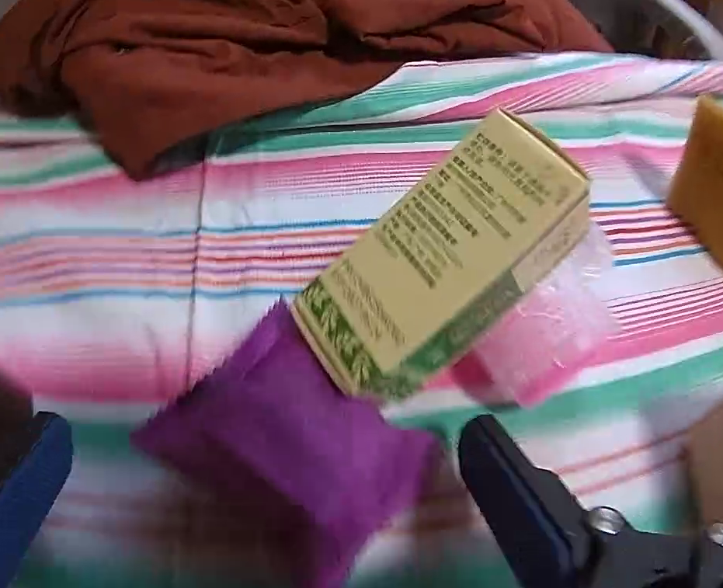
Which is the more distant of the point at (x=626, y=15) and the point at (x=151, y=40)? point at (x=626, y=15)
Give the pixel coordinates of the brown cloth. (x=266, y=46)
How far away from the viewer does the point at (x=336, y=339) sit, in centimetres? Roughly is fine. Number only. 11
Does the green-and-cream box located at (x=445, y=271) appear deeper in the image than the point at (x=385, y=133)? No
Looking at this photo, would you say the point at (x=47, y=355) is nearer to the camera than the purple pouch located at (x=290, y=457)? No
